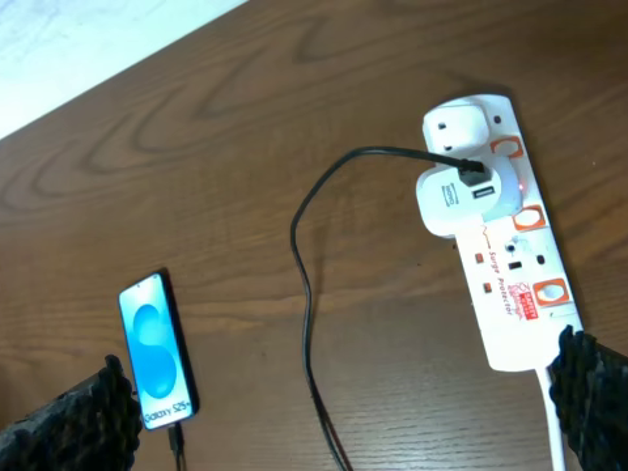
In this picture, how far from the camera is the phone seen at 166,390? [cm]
about 44.5 centimetres
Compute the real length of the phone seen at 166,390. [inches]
about 6.1 inches
